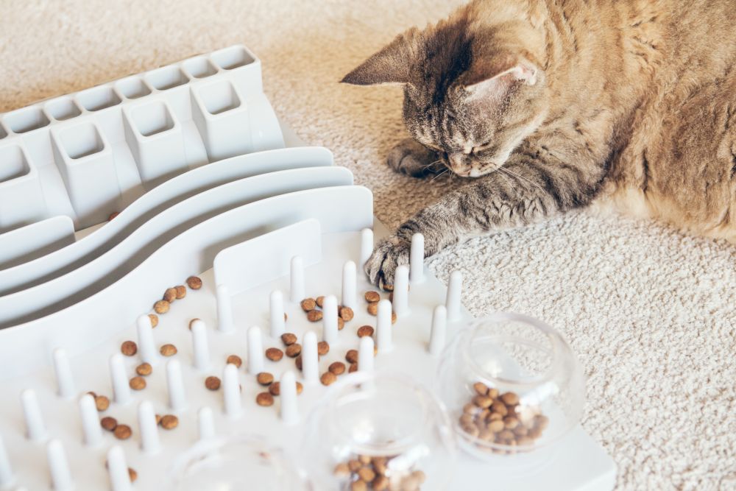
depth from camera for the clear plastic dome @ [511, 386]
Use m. Roughly 0.680 metres.
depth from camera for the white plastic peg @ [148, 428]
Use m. Roughly 0.676 metres.
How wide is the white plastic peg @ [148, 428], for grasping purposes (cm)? Maybe 1.0 centimetres.
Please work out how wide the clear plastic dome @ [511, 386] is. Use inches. About 3.0 inches, judging by the image.
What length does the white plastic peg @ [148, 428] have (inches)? It comes to about 1.1 inches.
